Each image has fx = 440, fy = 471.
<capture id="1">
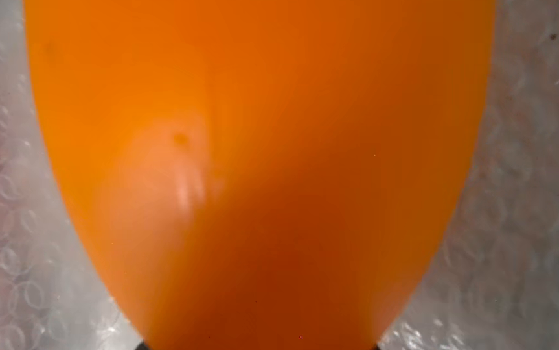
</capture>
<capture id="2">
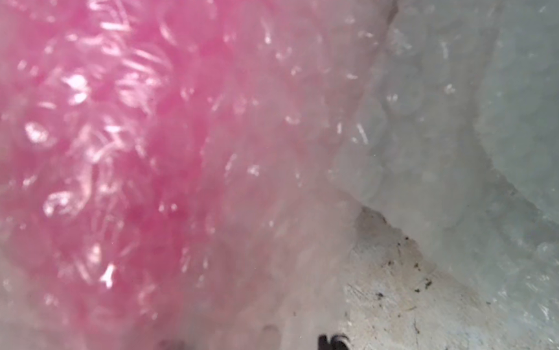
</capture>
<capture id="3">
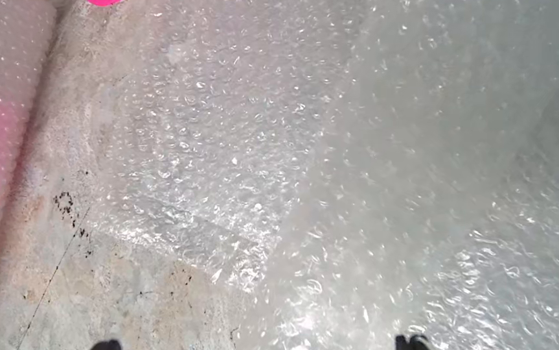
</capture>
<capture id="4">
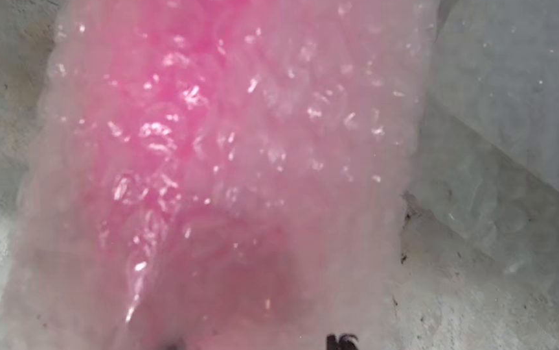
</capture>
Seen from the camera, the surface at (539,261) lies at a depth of 16 cm.
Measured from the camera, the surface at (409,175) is 16 cm away.
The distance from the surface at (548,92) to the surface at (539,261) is 5 cm.
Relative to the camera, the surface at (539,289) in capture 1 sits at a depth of 11 cm.
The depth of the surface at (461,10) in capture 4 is 16 cm.
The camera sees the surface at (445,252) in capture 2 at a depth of 15 cm.
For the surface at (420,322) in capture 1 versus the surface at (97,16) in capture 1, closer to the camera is the surface at (97,16) in capture 1.
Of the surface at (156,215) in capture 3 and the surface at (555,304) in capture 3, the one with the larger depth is the surface at (156,215) in capture 3.
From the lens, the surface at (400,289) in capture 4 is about 17 cm away.
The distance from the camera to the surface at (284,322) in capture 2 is 15 cm.
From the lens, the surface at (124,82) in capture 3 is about 30 cm away.
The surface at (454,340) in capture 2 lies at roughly 15 cm from the camera.
